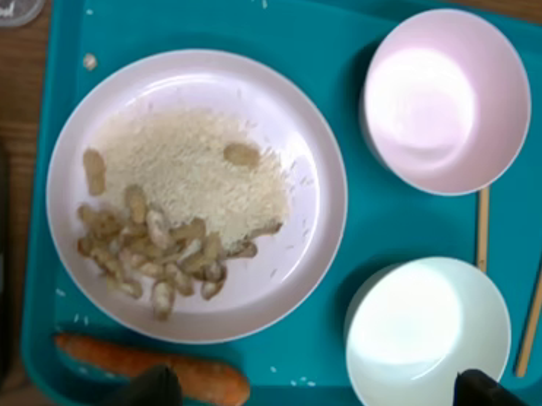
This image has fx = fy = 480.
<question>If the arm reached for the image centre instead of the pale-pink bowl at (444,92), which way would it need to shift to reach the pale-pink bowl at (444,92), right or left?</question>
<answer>Right</answer>
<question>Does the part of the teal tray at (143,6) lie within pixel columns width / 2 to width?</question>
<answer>No</answer>
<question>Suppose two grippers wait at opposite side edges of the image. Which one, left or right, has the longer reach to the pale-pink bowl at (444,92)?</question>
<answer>Left</answer>
